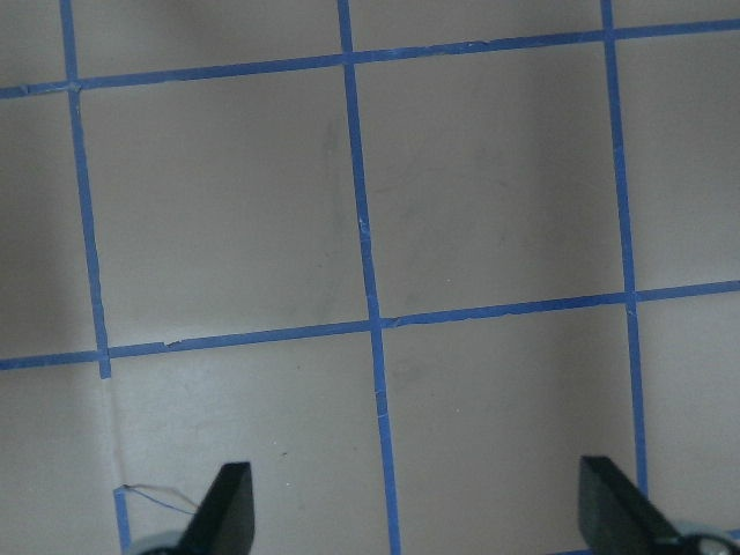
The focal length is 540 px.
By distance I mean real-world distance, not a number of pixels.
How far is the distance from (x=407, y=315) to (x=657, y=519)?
379mm

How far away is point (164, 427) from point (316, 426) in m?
0.137

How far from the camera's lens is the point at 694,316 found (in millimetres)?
499

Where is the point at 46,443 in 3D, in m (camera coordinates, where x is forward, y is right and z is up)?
(0.484, -0.294, -0.150)

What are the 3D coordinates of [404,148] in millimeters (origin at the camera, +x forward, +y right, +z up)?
(482, 28, 116)

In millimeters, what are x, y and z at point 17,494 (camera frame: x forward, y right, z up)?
(485, -322, -197)

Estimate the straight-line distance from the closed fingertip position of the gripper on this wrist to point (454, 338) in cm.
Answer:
33.8

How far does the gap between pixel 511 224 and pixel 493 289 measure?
0.201ft

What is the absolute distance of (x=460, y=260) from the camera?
0.489 metres

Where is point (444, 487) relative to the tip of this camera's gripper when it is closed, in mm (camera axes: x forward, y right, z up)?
(339, 55, -137)

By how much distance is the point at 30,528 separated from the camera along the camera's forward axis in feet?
1.598

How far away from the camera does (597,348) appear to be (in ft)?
1.631

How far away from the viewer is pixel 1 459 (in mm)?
483

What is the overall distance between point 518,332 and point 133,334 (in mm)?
348

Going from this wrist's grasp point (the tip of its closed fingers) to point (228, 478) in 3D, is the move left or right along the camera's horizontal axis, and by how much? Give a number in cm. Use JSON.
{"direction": "left", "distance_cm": 4.8}

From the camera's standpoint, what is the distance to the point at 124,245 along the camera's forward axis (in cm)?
47.8

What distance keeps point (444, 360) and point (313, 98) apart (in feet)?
0.862

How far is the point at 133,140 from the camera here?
47.3 cm

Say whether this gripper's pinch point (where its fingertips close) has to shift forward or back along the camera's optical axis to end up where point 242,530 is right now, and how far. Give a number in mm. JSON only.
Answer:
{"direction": "back", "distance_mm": 26}

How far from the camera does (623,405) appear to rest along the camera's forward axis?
50.1 cm

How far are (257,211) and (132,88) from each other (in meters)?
0.152

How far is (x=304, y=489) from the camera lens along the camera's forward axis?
494 mm
